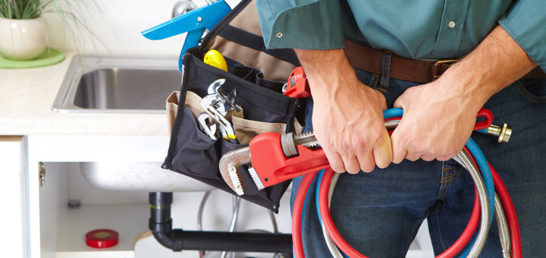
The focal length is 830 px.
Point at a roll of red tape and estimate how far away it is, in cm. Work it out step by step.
Position in the image: (101, 238)
Edges: (86, 239), (118, 237)
Span in pixels = √((118 - 86)² + (239 - 237)²) = 32 px
Real span ≈ 7.7 cm
Distance from the camera = focal length · real span / span in pixels = 830 · 7.7 / 32 = 199.7 cm
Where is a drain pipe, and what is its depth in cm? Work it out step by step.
Position in the image: (208, 237)
Edges: (149, 221), (291, 250)
Span in pixels = √((291 - 149)² + (250 - 221)²) = 145 px
Real span ≈ 33.6 cm
Distance from the camera = focal length · real span / span in pixels = 830 · 33.6 / 145 = 192.3 cm
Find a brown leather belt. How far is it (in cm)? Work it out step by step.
Position in the image: (406, 64)
Edges: (345, 54), (545, 78)
Span in pixels = √((545 - 345)² + (78 - 54)²) = 201 px
Real span ≈ 30.2 cm
Distance from the camera = focal length · real span / span in pixels = 830 · 30.2 / 201 = 124.7 cm
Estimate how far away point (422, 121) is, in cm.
117.4
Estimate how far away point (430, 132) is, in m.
1.18
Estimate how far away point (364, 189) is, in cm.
128.8
